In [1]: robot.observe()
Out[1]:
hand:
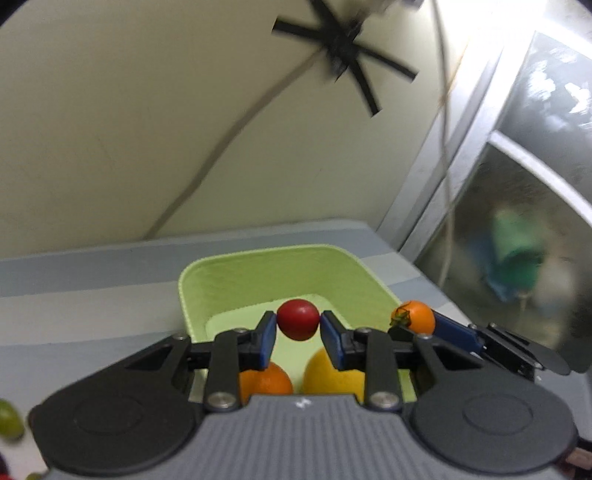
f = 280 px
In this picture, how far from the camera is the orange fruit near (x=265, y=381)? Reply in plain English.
The image puts the orange fruit near (x=265, y=381) at a depth of 5.9 inches.
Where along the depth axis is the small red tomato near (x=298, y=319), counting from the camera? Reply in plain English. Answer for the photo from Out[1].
The estimated depth of the small red tomato near (x=298, y=319) from the camera is 5.5 inches.
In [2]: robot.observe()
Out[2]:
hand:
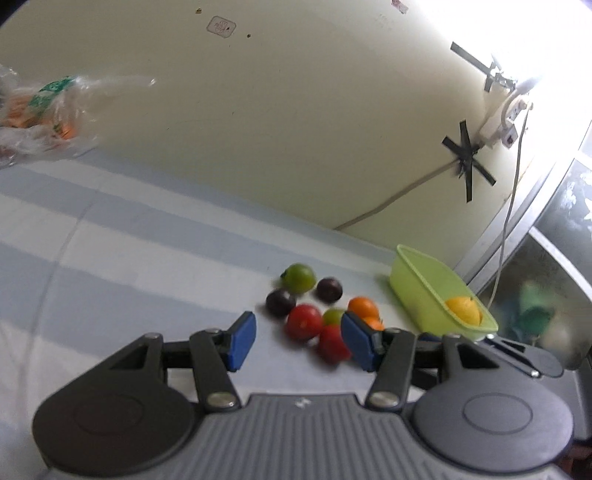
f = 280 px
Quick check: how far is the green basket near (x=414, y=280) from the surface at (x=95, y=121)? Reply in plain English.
A string stretched from the green basket near (x=414, y=280) to the surface at (x=95, y=121) would measure 18.9 inches.
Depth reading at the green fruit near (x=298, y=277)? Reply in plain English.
The image puts the green fruit near (x=298, y=277) at a depth of 10.0 inches.
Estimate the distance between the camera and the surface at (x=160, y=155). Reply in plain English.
The camera is separated from the surface at (x=160, y=155) by 13.0 inches.
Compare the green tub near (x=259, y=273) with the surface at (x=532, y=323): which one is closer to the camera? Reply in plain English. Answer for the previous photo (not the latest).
Comparing how far the green tub near (x=259, y=273) and the surface at (x=532, y=323) are from the camera, the nearer is the green tub near (x=259, y=273).
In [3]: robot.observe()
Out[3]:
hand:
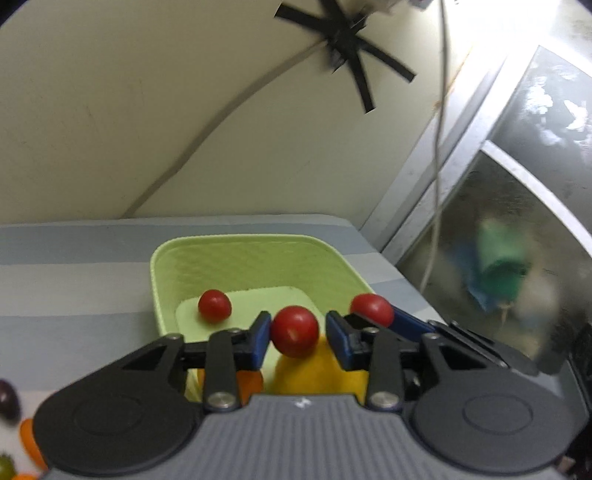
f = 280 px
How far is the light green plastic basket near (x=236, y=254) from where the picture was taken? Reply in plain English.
The distance from the camera to the light green plastic basket near (x=236, y=254) is 8.8 inches.
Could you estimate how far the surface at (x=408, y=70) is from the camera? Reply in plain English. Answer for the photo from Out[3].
From the lens, the surface at (x=408, y=70) is about 12.1 inches away.
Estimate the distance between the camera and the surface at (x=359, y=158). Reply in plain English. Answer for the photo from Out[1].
The distance between the lens and the surface at (x=359, y=158) is 15.2 inches.
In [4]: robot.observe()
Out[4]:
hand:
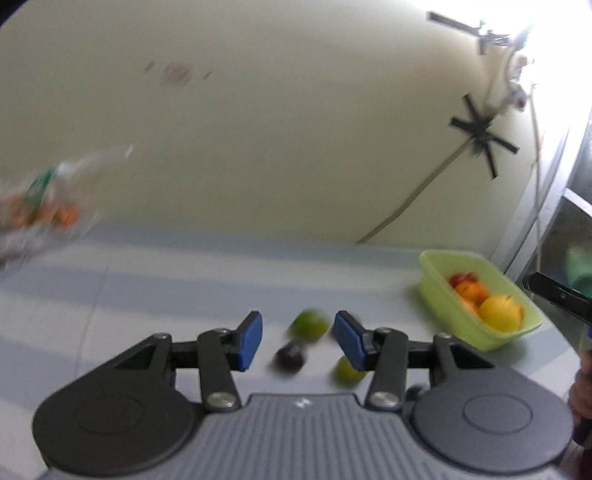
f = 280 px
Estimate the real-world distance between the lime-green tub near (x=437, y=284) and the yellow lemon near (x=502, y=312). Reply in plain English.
The estimated distance from the yellow lemon near (x=502, y=312) to the lime-green tub near (x=437, y=284) is 3.8 inches.
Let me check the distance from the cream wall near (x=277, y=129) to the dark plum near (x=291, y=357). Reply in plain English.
Measured point to point, the cream wall near (x=277, y=129) and the dark plum near (x=291, y=357) are 10.7 inches apart.
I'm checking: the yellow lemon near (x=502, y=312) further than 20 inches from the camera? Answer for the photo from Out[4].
No.
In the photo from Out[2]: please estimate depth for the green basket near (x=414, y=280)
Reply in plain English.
In camera coordinates, the green basket near (x=414, y=280) has a depth of 13.3 inches.
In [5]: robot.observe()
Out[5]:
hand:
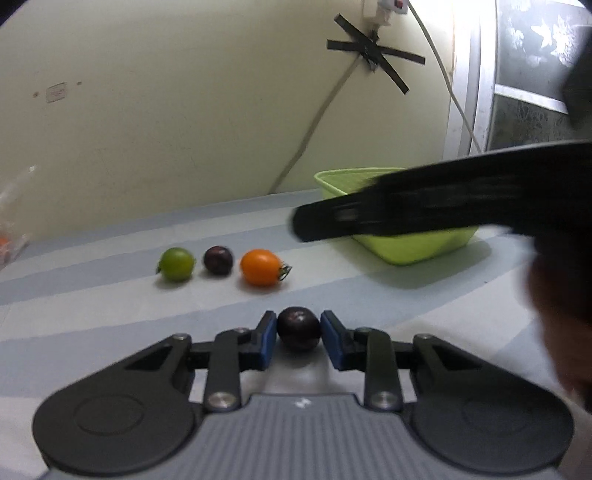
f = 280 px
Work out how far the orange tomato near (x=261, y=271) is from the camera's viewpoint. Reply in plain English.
The camera's distance to the orange tomato near (x=261, y=271) comes out to 8.2 inches.
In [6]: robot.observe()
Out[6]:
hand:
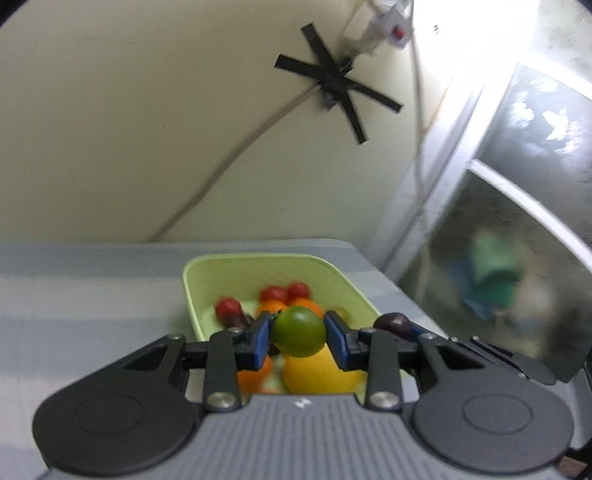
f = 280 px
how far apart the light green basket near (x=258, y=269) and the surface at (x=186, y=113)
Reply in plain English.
The 3D distance between the light green basket near (x=258, y=269) and the surface at (x=186, y=113) comes to 7.3 inches.
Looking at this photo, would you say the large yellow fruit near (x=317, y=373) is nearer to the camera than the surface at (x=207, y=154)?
Yes.
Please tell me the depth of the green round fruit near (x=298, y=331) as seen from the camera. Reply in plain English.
The distance from the camera to the green round fruit near (x=298, y=331) is 5.2 inches.
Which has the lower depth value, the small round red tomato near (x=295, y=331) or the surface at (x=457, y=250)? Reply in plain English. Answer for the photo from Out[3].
Of the small round red tomato near (x=295, y=331) and the surface at (x=457, y=250), the lower depth value goes to the small round red tomato near (x=295, y=331).
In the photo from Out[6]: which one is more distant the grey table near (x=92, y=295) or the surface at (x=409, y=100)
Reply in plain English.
Comparing the grey table near (x=92, y=295) with the surface at (x=409, y=100), the object at greater depth is the surface at (x=409, y=100).
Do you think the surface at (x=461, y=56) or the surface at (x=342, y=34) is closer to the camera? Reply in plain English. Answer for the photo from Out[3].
Of the surface at (x=461, y=56) and the surface at (x=342, y=34), the lower depth value goes to the surface at (x=342, y=34).
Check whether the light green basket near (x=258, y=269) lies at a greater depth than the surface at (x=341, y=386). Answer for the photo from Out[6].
Yes.
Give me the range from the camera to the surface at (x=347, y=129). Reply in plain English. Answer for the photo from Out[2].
From where the picture was taken, the surface at (x=347, y=129) is about 15.2 inches away.
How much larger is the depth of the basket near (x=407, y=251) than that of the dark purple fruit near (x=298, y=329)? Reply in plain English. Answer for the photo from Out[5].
The distance from the camera to the basket near (x=407, y=251) exceeds that to the dark purple fruit near (x=298, y=329) by 3.5 inches.
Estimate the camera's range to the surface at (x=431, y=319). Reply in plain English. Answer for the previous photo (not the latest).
In camera coordinates, the surface at (x=431, y=319) has a depth of 7.3 inches.
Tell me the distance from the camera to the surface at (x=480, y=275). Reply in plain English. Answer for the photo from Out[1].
The range from the camera to the surface at (x=480, y=275) is 17.4 inches.
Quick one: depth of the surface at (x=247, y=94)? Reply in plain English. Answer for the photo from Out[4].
The surface at (x=247, y=94) sits 11.5 inches from the camera.
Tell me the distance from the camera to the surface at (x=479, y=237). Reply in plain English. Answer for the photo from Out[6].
The distance from the camera to the surface at (x=479, y=237) is 17.4 inches.
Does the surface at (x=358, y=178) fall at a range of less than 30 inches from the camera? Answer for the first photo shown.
Yes.
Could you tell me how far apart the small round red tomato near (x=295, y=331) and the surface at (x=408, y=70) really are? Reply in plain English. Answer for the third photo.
The segment joining the small round red tomato near (x=295, y=331) and the surface at (x=408, y=70) has a length of 14.8 inches.
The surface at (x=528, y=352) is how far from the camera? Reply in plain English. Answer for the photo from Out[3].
The surface at (x=528, y=352) sits 13.8 inches from the camera.
